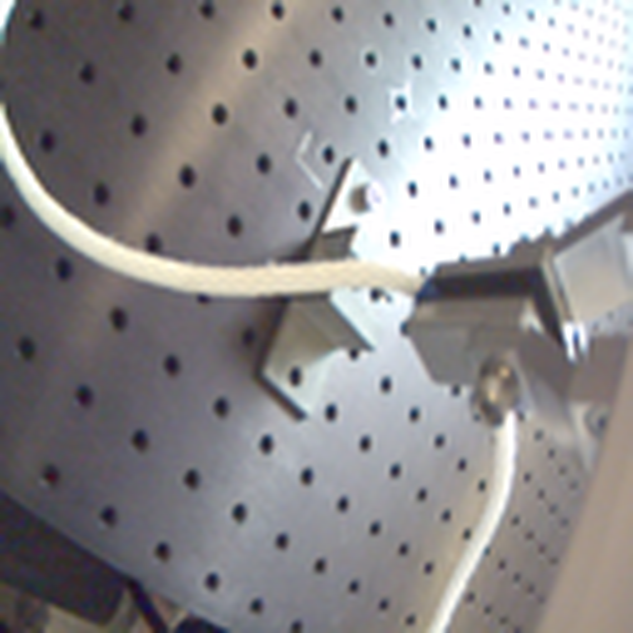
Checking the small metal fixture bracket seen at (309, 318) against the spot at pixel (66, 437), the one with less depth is the spot at pixel (66, 437).
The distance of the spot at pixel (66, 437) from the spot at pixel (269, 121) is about 12.5 centimeters.
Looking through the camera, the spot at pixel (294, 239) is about 22.1 centimeters away.
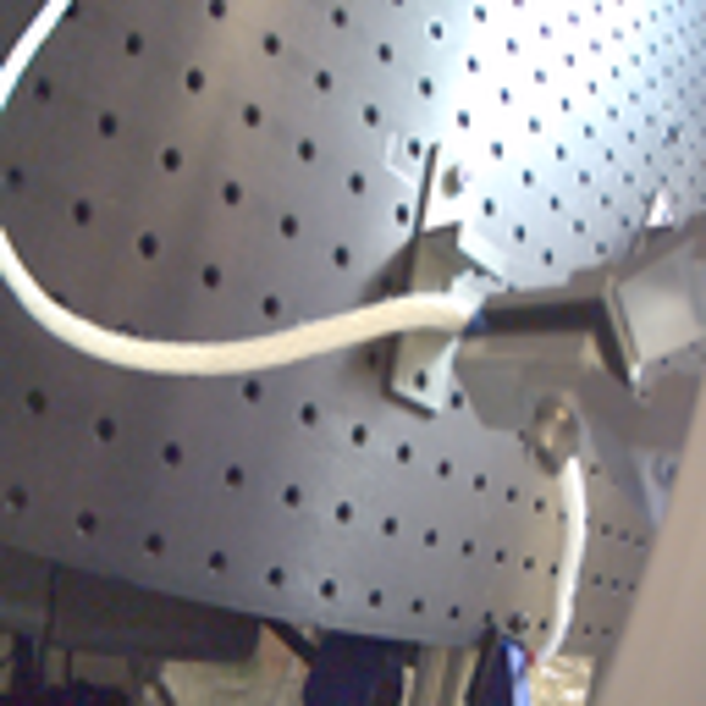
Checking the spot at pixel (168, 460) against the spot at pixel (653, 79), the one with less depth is the spot at pixel (168, 460).
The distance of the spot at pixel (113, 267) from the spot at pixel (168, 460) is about 6.1 centimeters.
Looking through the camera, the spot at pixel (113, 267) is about 18.0 centimeters away.
